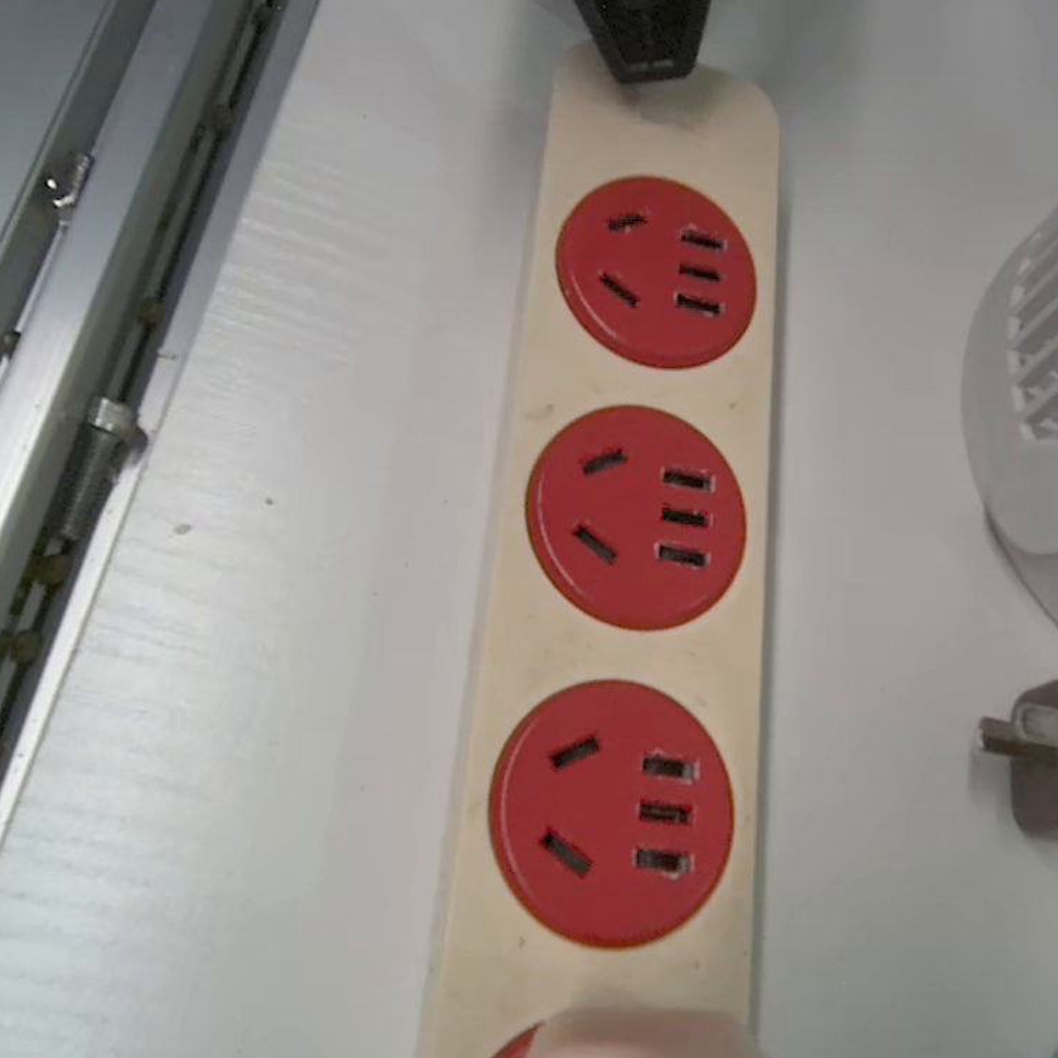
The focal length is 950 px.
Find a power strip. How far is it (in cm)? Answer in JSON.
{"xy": [602, 857], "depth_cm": 13.9}
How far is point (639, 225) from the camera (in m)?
0.17
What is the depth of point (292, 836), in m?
0.16
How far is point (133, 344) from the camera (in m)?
0.18
